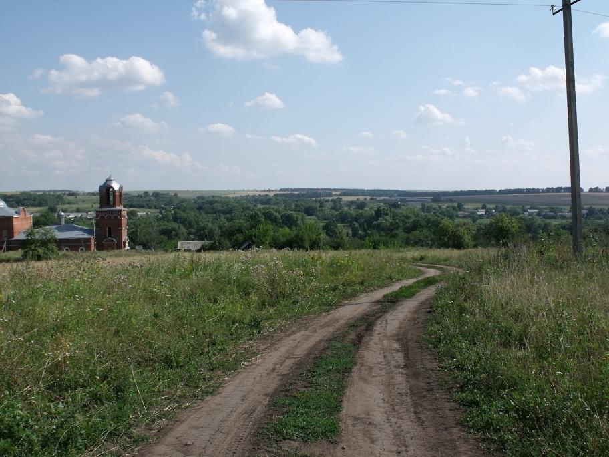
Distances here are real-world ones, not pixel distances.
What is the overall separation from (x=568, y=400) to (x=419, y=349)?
10.1ft

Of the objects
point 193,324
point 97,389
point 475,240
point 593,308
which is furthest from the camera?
point 475,240

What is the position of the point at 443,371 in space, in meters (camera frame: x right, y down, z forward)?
(1.92, 1.97, 6.70)

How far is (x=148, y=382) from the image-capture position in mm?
6301

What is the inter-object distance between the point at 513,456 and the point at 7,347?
5737 mm

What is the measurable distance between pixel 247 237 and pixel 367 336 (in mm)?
48065

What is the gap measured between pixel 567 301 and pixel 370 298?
6125 mm

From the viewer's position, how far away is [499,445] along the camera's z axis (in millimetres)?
4555

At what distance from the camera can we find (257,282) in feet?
40.2

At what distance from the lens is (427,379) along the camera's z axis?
6.44 meters

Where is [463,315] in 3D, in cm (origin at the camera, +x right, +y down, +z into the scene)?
(301, 165, 917)

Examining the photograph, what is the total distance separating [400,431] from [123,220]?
224 ft

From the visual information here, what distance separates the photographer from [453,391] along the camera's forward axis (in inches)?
233

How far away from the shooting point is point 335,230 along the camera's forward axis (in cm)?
7562

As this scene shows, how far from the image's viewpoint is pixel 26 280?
30.7 feet

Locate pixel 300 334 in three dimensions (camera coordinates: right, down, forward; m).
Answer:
(-0.07, 2.01, 9.20)

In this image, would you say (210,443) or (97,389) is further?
(97,389)

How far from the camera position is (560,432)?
443 centimetres

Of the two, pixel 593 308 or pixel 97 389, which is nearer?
pixel 97 389

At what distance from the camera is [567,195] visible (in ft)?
121

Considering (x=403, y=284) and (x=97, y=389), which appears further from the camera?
(x=403, y=284)

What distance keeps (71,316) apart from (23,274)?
299 centimetres

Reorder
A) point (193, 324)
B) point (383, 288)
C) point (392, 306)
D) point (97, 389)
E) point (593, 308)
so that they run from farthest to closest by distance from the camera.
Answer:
point (383, 288), point (392, 306), point (193, 324), point (593, 308), point (97, 389)
